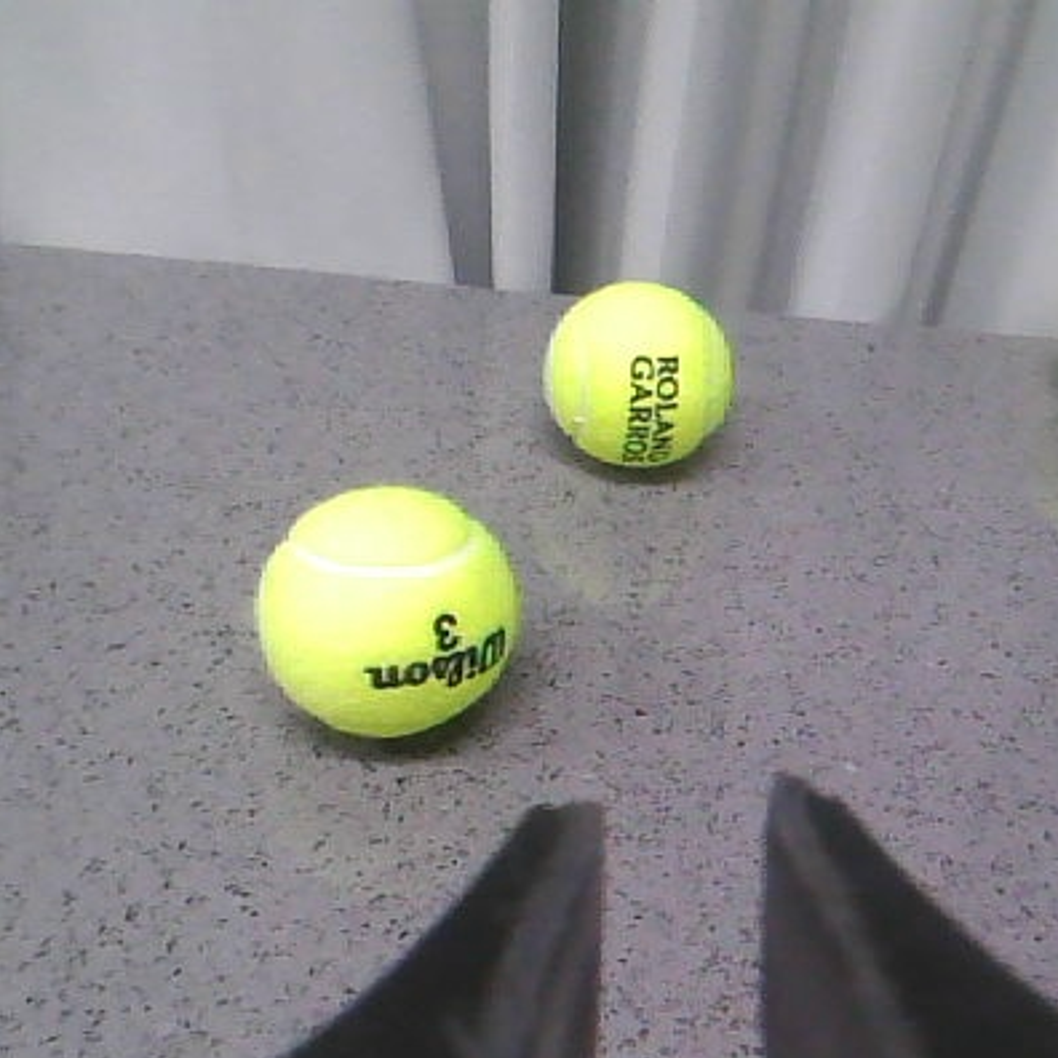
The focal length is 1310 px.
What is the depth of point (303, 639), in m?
0.332
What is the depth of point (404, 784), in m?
0.357
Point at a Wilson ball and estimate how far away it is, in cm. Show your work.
Location: (388, 607)
Opposite edges: (257, 611), (519, 611)
Apparent size = 519 - 257 = 262 px
True size ≈ 6.8 cm
Depth = focal length · true size / apparent size = 1310 · 6.8 / 262 = 34.0 cm
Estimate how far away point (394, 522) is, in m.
0.339
